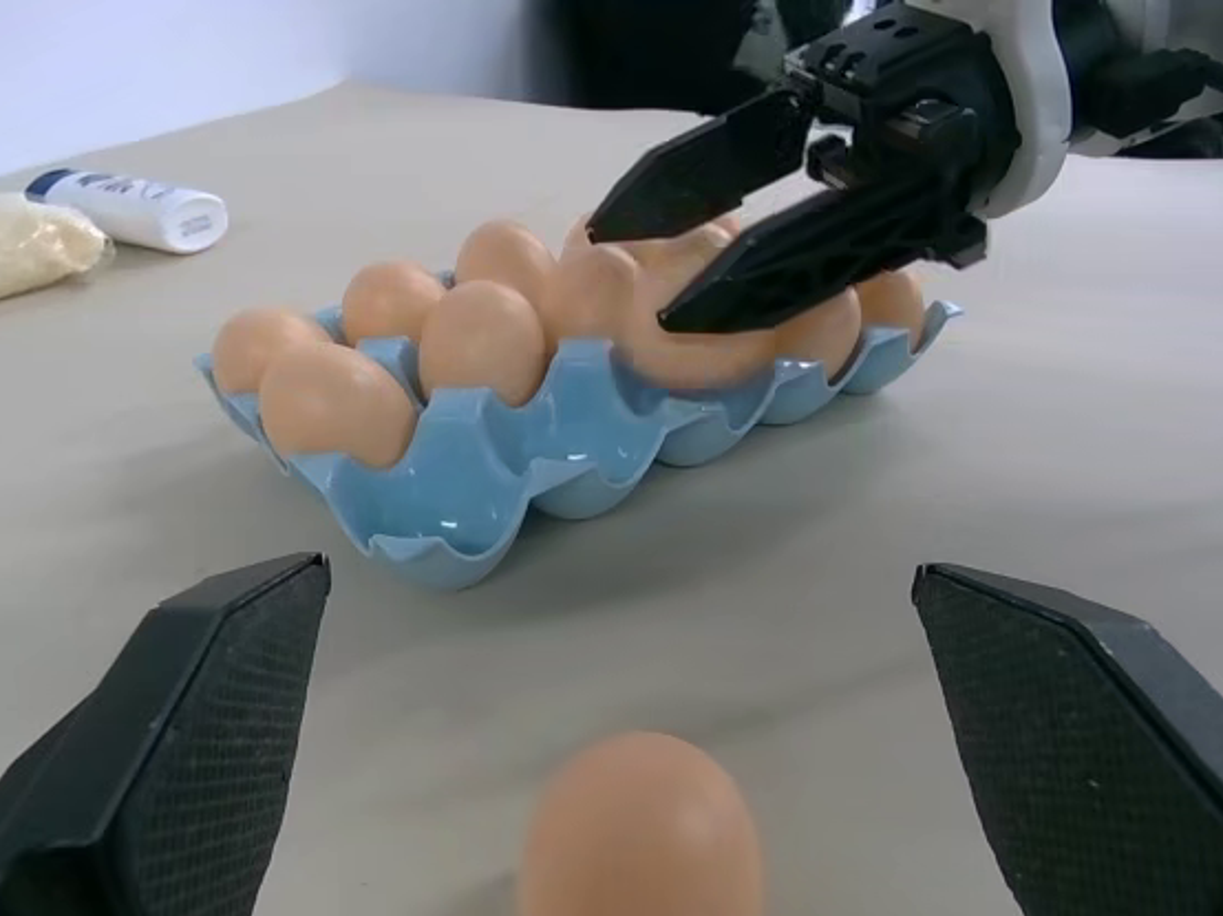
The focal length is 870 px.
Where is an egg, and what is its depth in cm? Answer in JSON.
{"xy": [643, 861], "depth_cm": 12.8}
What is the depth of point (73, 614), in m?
0.217
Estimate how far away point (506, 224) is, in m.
0.289
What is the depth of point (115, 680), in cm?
6.9
